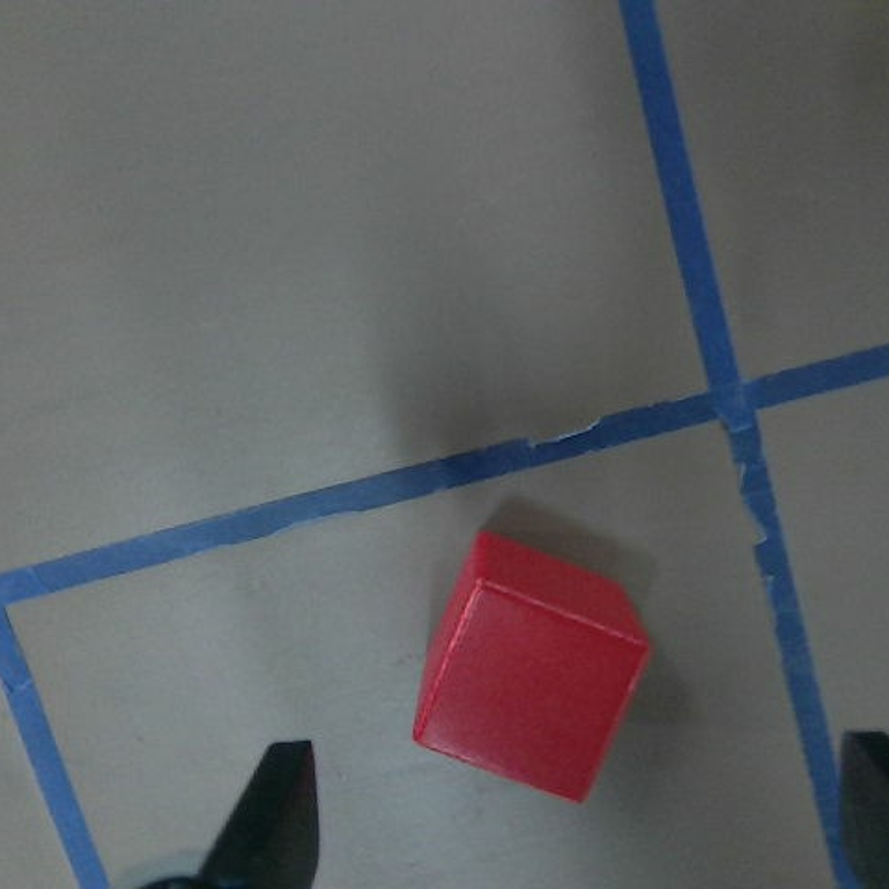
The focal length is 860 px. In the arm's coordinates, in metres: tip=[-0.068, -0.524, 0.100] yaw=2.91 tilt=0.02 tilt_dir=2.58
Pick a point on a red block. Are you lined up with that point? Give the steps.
Red block: at (528, 669)
Going straight down, the gripper lands at: (552, 648)
Gap right in the picture ≈ -0.006 m
Gap up in the picture ≈ -0.005 m
Picture right, in the arm's axes = (cos(yaw), sin(yaw)) = (cos(2.91), sin(2.91)) = (-0.973, 0.230)
Picture up, in the arm's axes = (-sin(yaw), cos(yaw)) = (-0.230, -0.973)
Move = gap right · picture right + gap up · picture up = -0.006 · (-0.973, 0.230) + (-0.005) · (-0.230, -0.973) = (0.007, 0.003) m
New position = tip + move = (-0.068, -0.524) + (0.007, 0.003) = (-0.061, -0.521) m
Distance to move = √(0.007² + 0.003²) = 0.008 m
Lined up (within 0.02 m)? 0.008 < 0.02, so yes
